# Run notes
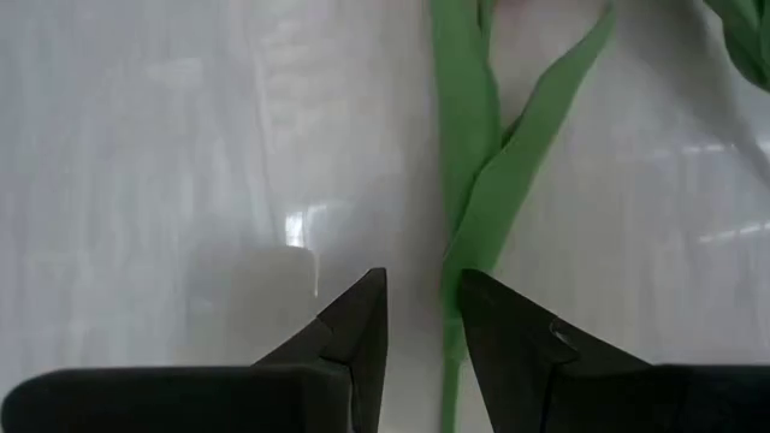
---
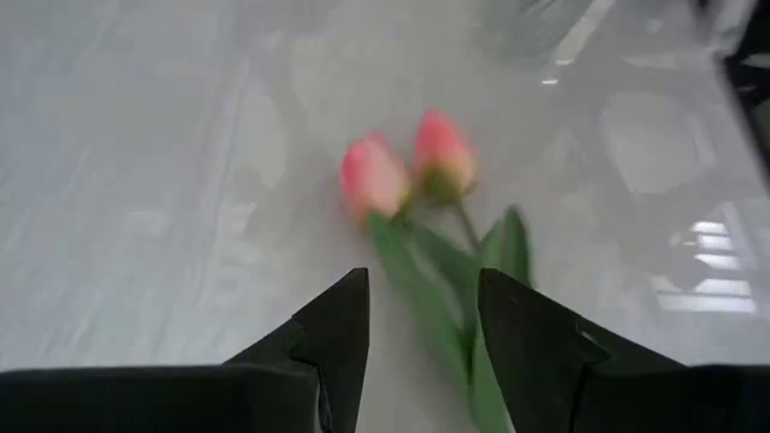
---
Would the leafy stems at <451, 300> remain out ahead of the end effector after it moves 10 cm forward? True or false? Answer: False.
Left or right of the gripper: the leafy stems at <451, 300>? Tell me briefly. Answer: From what I can see, right.
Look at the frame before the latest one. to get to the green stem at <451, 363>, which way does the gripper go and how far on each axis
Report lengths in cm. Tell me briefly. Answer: You'd move 0.9 cm right, 2.8 cm down and 0.2 cm forward.
